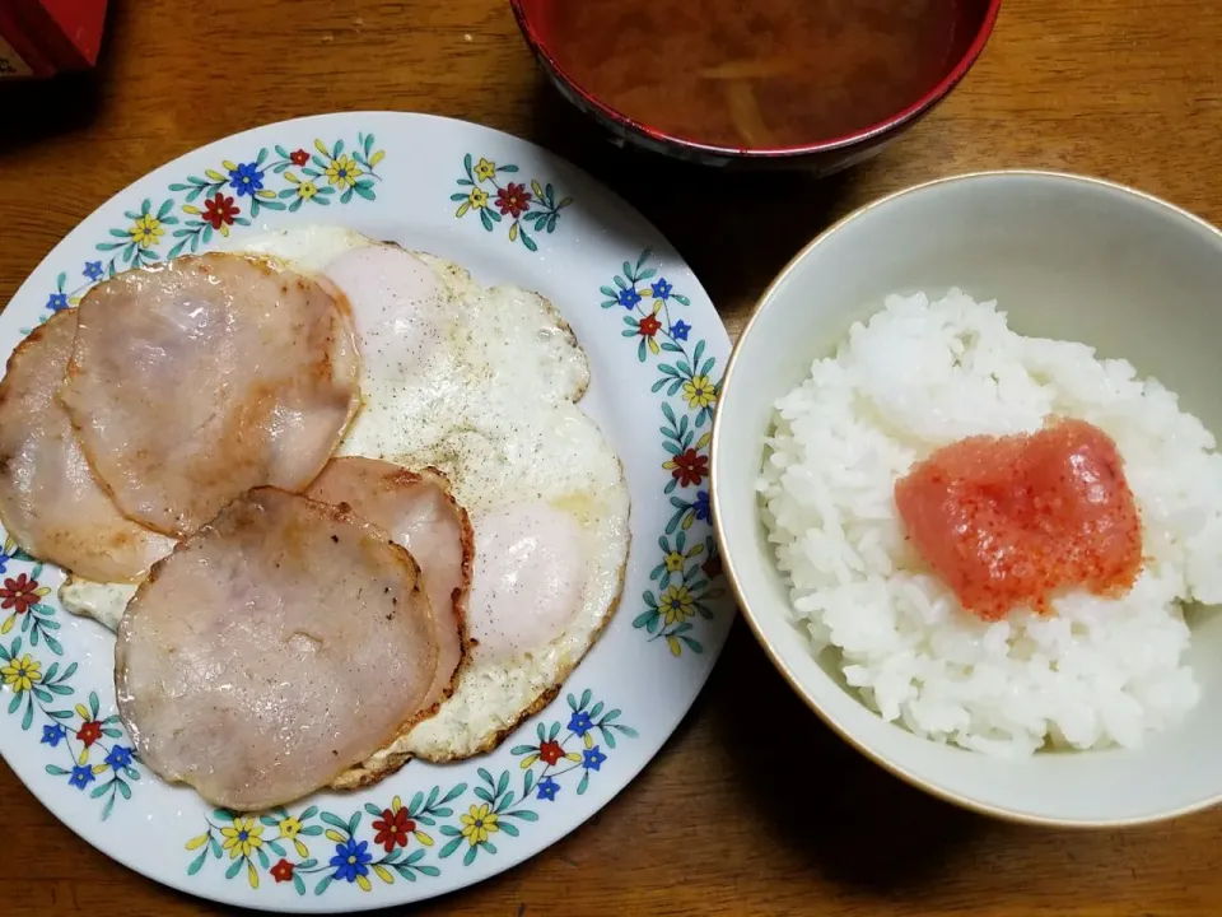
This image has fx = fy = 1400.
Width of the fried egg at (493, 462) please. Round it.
around 0.12 m
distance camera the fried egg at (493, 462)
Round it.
around 0.35 m
